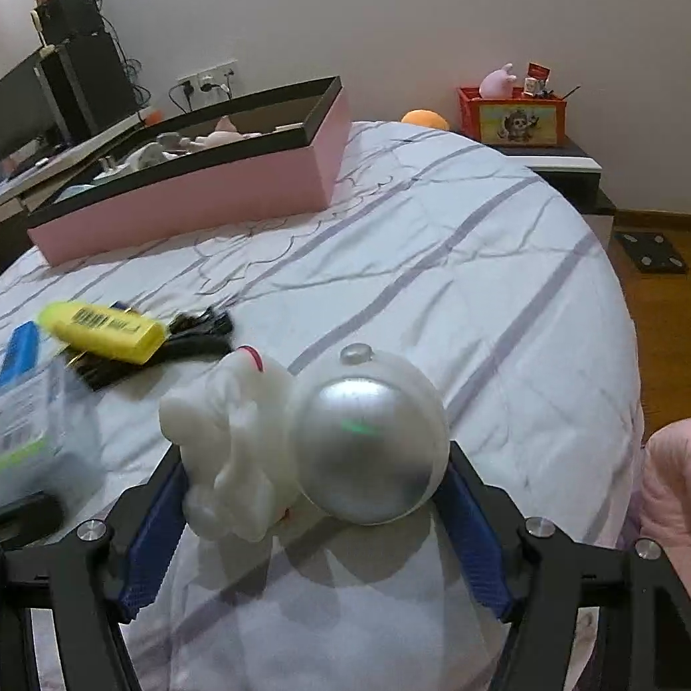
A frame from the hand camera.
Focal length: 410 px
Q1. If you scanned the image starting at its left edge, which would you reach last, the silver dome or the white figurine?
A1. the silver dome

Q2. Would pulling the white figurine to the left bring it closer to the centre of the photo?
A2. no

